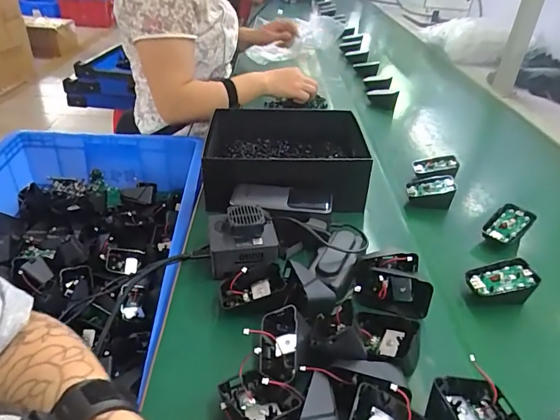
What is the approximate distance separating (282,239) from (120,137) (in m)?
0.520

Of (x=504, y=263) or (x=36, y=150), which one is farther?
(x=36, y=150)

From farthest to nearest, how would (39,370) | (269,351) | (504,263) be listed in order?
(504,263) → (269,351) → (39,370)

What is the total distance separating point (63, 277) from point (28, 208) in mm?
198

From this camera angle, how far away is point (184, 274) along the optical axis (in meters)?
0.501

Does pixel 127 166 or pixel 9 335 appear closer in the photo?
pixel 9 335

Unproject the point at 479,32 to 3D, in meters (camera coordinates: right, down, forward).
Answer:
(0.721, -0.640, 1.555)

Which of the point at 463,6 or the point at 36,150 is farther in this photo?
the point at 463,6

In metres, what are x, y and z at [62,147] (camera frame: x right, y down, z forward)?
(-0.462, -0.133, 0.889)

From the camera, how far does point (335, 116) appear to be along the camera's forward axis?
2.348 ft

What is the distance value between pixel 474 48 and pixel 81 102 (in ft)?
4.782

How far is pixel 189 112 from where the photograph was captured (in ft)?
2.736

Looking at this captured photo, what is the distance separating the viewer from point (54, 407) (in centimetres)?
24.7

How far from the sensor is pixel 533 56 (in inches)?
58.72

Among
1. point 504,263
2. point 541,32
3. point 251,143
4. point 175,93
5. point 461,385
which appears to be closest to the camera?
point 461,385

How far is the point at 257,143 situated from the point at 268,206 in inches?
7.92

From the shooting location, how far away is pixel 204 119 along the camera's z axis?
83.8 cm

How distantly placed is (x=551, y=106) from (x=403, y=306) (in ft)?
3.380

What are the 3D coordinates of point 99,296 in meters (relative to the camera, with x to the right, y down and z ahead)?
(-0.269, 0.130, 0.624)

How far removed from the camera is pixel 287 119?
716mm

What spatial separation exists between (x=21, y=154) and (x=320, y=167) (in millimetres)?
657

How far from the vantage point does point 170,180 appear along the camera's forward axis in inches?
36.68

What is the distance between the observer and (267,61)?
1314mm
